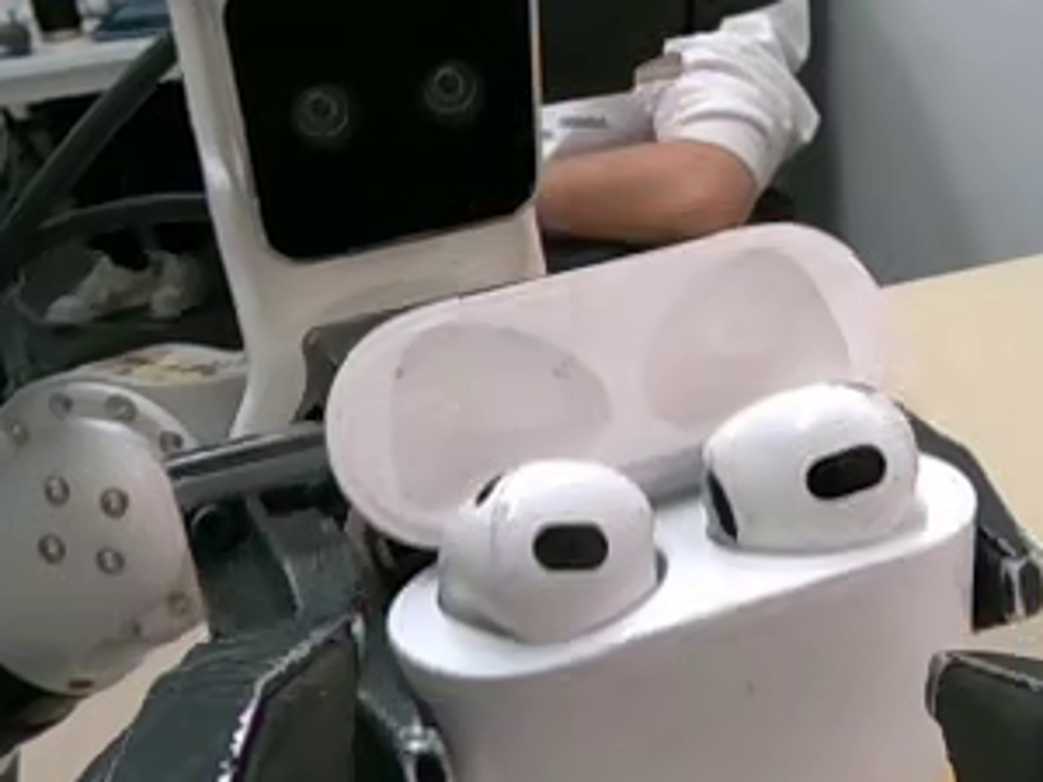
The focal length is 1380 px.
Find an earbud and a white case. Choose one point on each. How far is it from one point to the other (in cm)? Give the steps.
Earbud: pixel (815, 467), depth ≈ 12.7 cm
White case: pixel (752, 707), depth ≈ 12.8 cm
Difference in the image plane ≈ 2.3 cm
Depth difference = 12.8 - 12.7 = 0.1 cm
Total distance = √(difference in the image plane² + depth difference²) = √(2.3² + 0.1²) = 2.3 cm
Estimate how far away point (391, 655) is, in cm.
13.3
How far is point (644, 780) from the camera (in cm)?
13.0
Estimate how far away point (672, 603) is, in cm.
12.5
